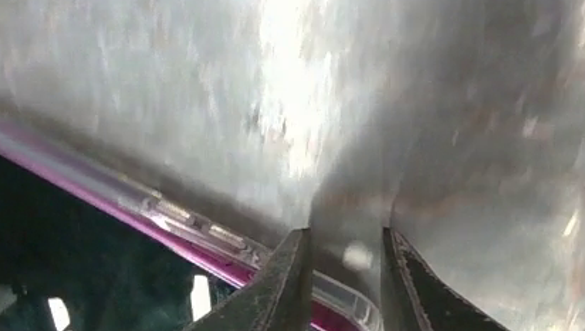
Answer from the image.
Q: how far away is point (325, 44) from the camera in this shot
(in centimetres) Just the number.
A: 13.4
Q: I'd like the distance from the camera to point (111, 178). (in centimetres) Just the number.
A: 16.7
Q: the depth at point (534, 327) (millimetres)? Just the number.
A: 148
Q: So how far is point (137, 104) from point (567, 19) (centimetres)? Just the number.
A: 10.1
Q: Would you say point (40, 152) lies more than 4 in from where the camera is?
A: yep
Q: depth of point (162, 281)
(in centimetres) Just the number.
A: 17.1
